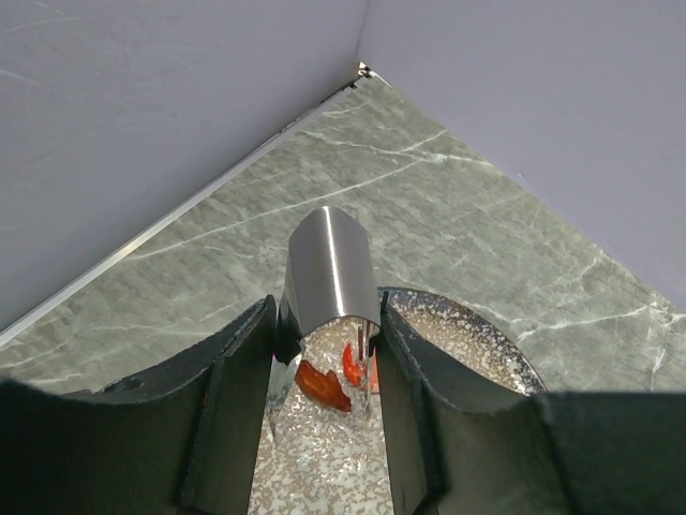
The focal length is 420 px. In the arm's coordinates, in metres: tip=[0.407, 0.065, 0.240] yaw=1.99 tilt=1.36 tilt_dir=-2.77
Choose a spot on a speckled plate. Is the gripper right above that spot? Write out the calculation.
Speckled plate: pixel (325, 467)
Where the gripper would land: (324, 310)
Gap right in the picture: about 0.037 m
Gap up in the picture: about -0.046 m
Picture right, in the arm's axes = (cos(yaw), sin(yaw)) = (cos(1.99), sin(1.99)) = (-0.407, 0.913)
Picture up, in the arm's axes = (-sin(yaw), cos(yaw)) = (-0.913, -0.407)
Move = gap right * picture right + gap up * picture up = 0.037 * (-0.407, 0.913) + (-0.046) * (-0.913, -0.407) = (0.027, 0.053) m
Target = tip + move = (0.407, 0.065) + (0.027, 0.053) = (0.434, 0.118) m
Distance to move = sqrt(0.027^2 + 0.053^2) = 0.059 m
Lined up (within 0.02 m)? 0.059 >= 0.02, so no
